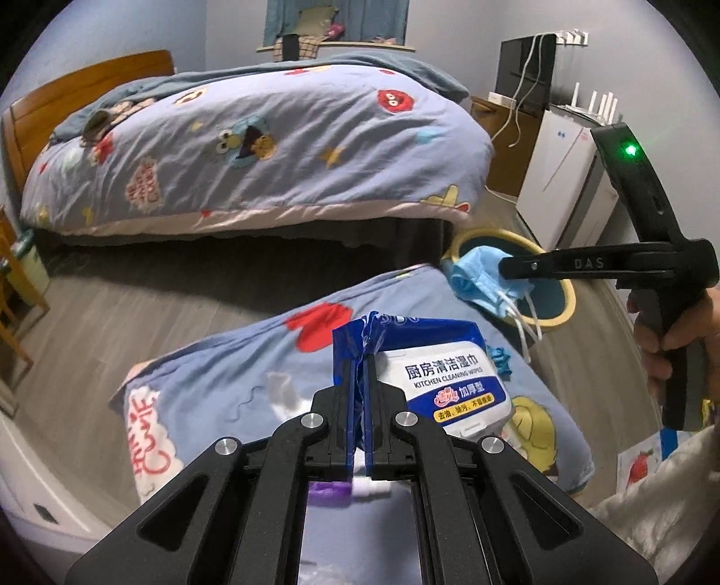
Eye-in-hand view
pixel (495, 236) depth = 0.524 meters
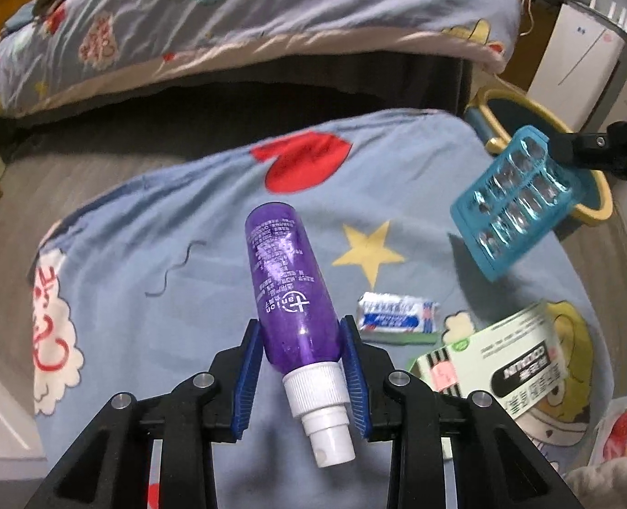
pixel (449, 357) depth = 0.151 meters
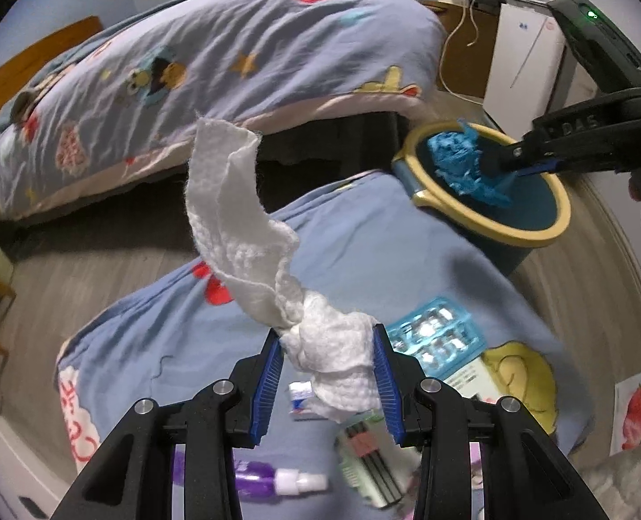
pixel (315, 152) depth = 0.497 meters
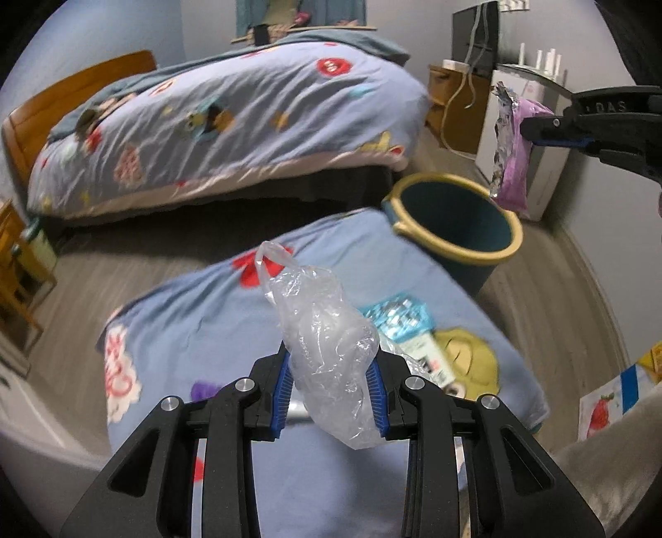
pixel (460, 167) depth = 1.111 meters
